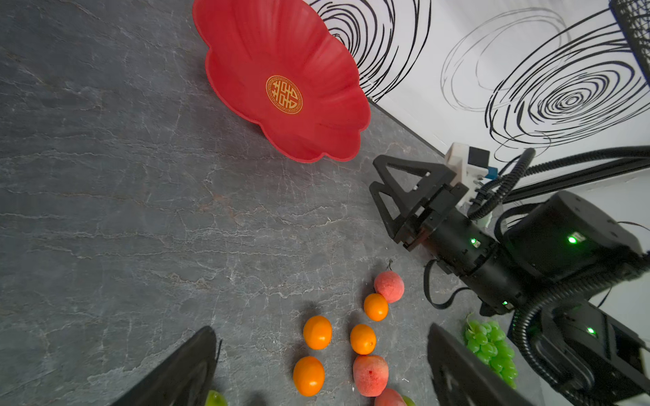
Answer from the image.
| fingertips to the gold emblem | Left by 5.6 cm, then up by 7.0 cm, then forward by 31.6 cm |
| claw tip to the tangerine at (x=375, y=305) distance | 23.7 cm |
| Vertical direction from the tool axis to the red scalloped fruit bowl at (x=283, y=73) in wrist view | Up |
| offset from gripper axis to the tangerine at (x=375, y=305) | Right by 7.3 cm, then down by 16.4 cm |
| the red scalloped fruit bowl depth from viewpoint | 35.6 cm |
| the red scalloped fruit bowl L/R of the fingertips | Left |
